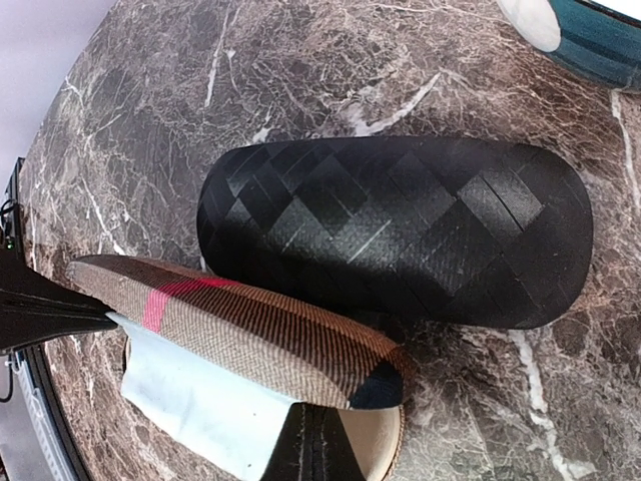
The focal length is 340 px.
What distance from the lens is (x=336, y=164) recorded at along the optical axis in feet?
0.369

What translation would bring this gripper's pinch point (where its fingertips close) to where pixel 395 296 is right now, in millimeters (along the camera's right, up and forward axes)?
(26, 35, 12)

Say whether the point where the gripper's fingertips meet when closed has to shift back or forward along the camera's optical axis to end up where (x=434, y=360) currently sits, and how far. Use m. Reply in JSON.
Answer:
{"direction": "forward", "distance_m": 0.032}

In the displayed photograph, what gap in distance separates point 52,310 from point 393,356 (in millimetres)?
143

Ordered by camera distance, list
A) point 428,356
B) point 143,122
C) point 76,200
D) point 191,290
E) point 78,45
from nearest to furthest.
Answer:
1. point 191,290
2. point 428,356
3. point 143,122
4. point 76,200
5. point 78,45

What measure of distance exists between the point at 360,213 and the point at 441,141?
35 mm

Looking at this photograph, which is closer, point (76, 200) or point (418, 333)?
point (418, 333)

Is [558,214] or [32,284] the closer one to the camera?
[558,214]

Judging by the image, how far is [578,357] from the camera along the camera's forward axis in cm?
9.8

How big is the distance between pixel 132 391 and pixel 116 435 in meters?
0.107

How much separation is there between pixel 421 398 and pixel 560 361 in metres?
0.058

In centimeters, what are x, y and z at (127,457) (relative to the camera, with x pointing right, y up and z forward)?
(-14.2, -16.7, 20.4)

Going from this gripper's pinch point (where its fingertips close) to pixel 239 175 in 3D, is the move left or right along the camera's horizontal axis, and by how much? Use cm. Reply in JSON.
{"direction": "left", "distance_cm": 2.9}

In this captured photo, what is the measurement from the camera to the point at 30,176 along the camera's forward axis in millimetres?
388

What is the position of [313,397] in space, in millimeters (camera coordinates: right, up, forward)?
(1, -35, 71)

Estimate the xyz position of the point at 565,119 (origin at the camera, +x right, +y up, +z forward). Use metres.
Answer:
(0.107, 0.051, 0.111)

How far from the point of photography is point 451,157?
9.6 cm

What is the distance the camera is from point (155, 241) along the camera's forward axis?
0.210 meters

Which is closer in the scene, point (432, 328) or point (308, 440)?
point (308, 440)

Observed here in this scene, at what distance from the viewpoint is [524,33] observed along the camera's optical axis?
0.097 metres

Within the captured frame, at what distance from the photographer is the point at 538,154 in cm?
8.9

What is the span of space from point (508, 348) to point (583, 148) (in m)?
0.087

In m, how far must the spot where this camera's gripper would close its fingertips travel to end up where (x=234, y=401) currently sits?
0.055

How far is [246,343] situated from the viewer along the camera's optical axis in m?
0.079

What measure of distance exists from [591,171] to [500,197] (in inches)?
2.44

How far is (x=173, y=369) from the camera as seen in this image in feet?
0.489

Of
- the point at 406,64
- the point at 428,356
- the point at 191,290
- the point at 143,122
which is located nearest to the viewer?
the point at 191,290
